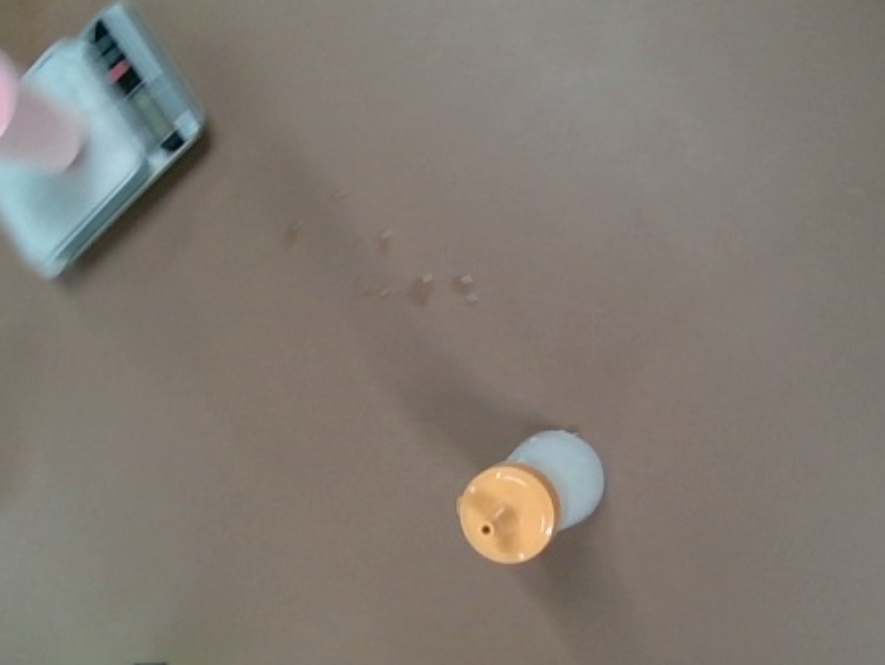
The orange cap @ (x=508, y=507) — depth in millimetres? From the lens, the orange cap @ (x=508, y=507) is about 414 mm away.
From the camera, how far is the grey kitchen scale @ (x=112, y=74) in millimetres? The camera sees the grey kitchen scale @ (x=112, y=74) at a depth of 641 mm.
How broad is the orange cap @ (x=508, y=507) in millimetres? The width across the orange cap @ (x=508, y=507) works out to 54 mm.
